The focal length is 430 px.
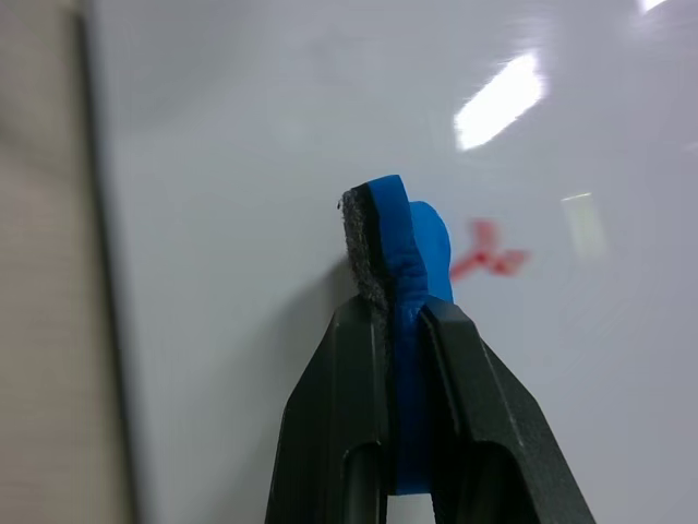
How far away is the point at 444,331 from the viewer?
0.248 feet

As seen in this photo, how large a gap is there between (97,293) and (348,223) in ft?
0.28

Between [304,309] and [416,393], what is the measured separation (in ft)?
0.18

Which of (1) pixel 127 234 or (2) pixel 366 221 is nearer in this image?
(2) pixel 366 221

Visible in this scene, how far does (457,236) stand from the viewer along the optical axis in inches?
5.11

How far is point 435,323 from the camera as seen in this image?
78mm

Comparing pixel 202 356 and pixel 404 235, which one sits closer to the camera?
pixel 404 235

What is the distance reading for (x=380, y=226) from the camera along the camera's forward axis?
92mm

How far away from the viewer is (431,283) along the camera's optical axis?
97 millimetres

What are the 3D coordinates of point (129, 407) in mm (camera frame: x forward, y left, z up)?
(122, 61, -42)

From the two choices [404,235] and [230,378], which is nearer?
[404,235]

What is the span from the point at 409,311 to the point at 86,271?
106 mm

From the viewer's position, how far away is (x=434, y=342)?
7.4cm

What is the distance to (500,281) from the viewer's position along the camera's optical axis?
0.417 ft

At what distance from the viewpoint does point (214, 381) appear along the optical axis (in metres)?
0.12

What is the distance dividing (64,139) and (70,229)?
0.03 metres

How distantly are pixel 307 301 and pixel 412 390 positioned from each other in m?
0.05

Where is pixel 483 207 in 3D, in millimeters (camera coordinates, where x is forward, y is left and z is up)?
(133, -43, 17)

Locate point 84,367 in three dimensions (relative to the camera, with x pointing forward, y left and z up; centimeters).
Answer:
(12.2, 7.4, -3.0)

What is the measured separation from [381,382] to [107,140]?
13.1cm

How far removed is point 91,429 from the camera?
11.8cm
